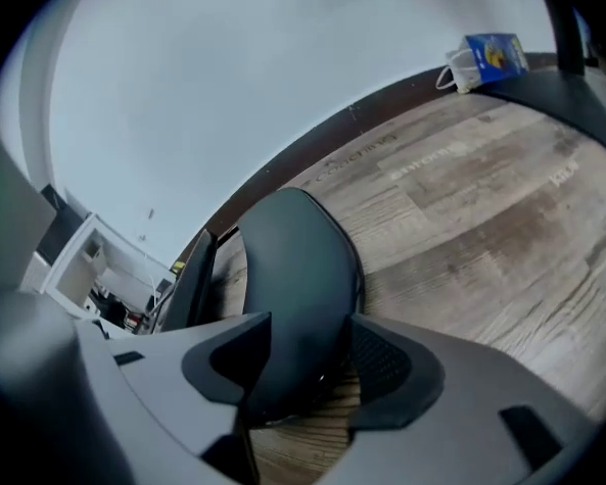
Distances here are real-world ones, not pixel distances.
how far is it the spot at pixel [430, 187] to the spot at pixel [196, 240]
35.3 inches
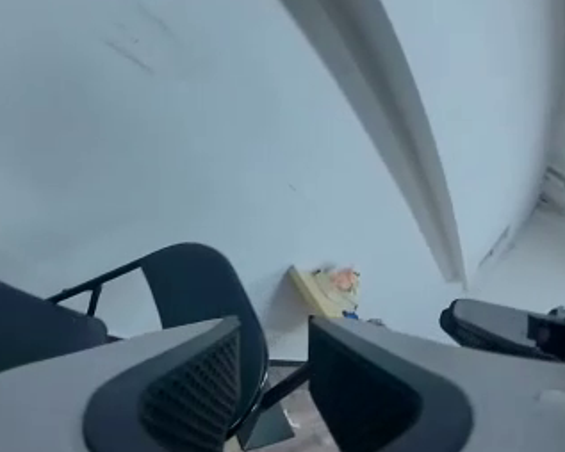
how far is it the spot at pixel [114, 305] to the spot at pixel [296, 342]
46.3 inches
